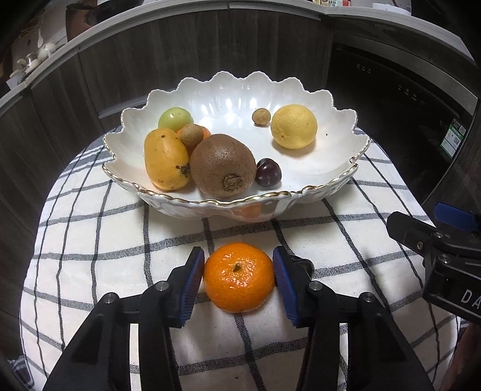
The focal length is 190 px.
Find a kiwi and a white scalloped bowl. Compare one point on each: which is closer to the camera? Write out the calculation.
Kiwi: at (222, 164), depth ≈ 13.8 cm
White scalloped bowl: at (222, 103), depth ≈ 26.9 cm
Comparison: 13.8 < 26.9
Answer: kiwi
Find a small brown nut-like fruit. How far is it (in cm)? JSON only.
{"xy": [191, 133], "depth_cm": 15.6}
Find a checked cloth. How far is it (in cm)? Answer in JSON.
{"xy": [101, 241], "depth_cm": 15.0}
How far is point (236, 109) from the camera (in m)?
0.271
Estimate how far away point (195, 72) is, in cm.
54.9
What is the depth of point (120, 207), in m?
0.177
